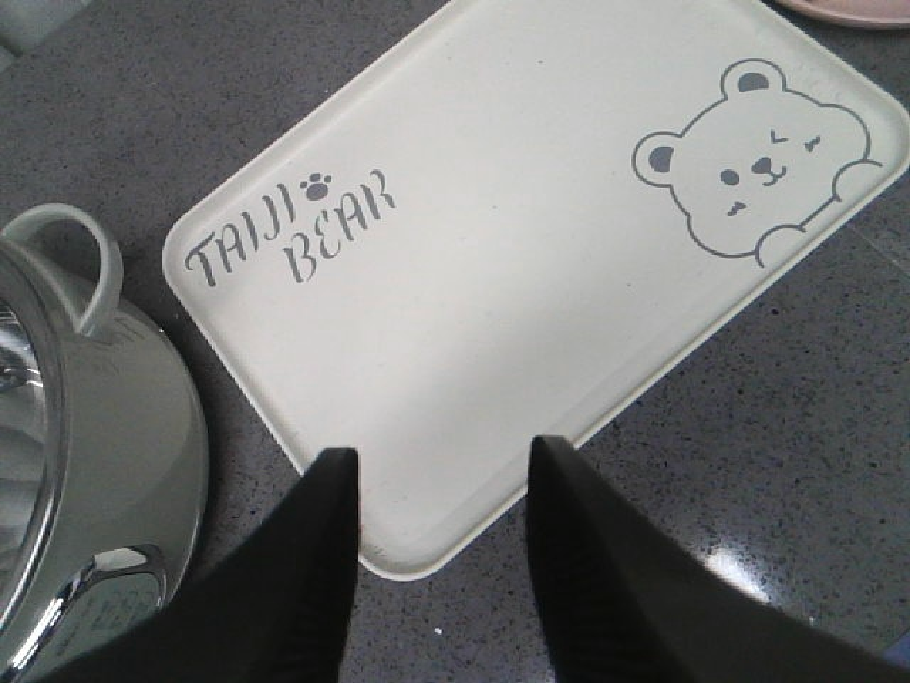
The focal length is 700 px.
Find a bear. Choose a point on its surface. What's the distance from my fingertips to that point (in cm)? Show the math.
Where the fingertips would meet: at (441, 485), depth ≈ 12.0 cm
Bear: at (759, 162), depth ≈ 39.6 cm
Forward = object depth - fingertip depth = 39.6 - 12.0 = 27.6 cm
Right of the fingertips ≈ 17.9 cm
Down from the fingertips ≈ -11.2 cm
Total distance = √(forward² + right² + down²) = √(27.6² + 17.9² + (-11.2)²) = 34.8 cm
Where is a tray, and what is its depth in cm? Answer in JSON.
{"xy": [529, 209], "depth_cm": 41.5}
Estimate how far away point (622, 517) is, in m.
0.090
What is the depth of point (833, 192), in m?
0.382
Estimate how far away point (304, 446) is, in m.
0.393
